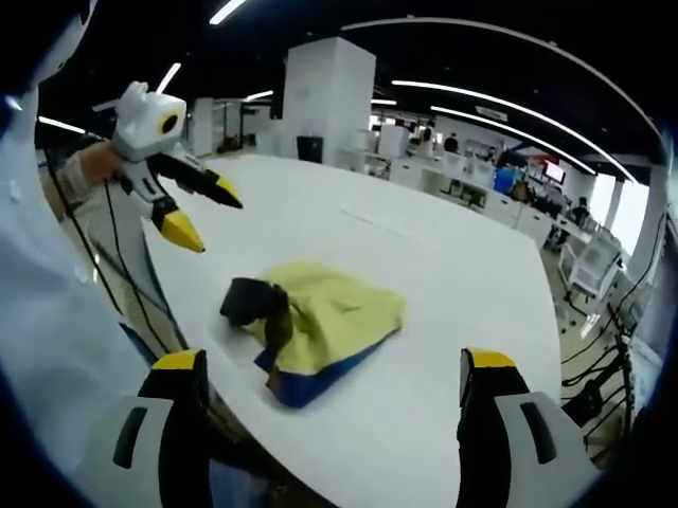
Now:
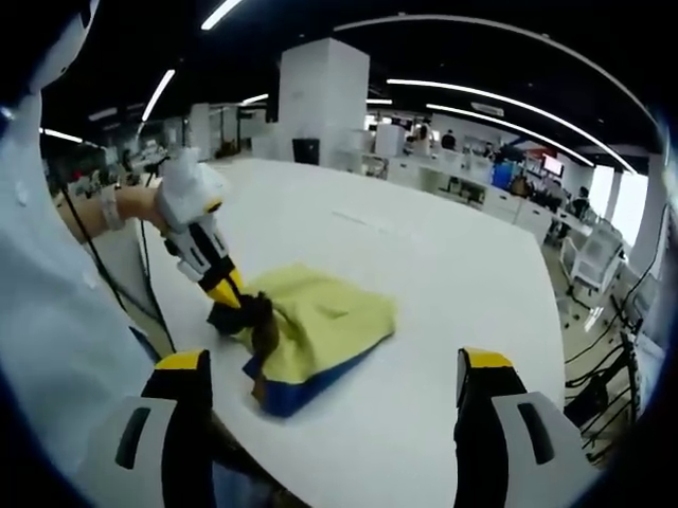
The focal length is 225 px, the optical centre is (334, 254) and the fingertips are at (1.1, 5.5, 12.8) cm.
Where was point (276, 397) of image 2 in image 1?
[290, 388]
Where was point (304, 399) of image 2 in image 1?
[317, 391]
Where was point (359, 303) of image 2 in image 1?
[369, 298]
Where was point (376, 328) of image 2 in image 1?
[384, 323]
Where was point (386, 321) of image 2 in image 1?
[393, 316]
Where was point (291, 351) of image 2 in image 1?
[304, 344]
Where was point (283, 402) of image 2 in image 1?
[296, 393]
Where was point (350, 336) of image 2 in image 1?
[360, 329]
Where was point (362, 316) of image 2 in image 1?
[372, 311]
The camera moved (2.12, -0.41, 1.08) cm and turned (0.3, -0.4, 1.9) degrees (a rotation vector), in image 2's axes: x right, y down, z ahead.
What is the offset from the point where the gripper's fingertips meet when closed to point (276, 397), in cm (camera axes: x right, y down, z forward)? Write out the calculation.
In image 1: (290, 388)
Lens distortion: too large to triangulate
Estimated depth ≈ 21.1 cm
Right of the camera ≈ -6.5 cm
Down from the camera ≈ 16.2 cm
Offset = (right, down, depth) - fingertips = (-6.5, 16.2, 21.1) - (1.1, 5.5, 12.8) = (-7.6, 10.7, 8.3) cm
Between the fingers? no
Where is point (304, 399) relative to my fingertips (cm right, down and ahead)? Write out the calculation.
In image 1: (317, 391)
Lens distortion: too large to triangulate
Estimated depth ≈ 20.9 cm
Right of the camera ≈ -3.3 cm
Down from the camera ≈ 16.0 cm
Offset = (right, down, depth) - fingertips = (-3.3, 16.0, 20.9) - (1.1, 5.5, 12.8) = (-4.4, 10.5, 8.1) cm
Between the fingers? no
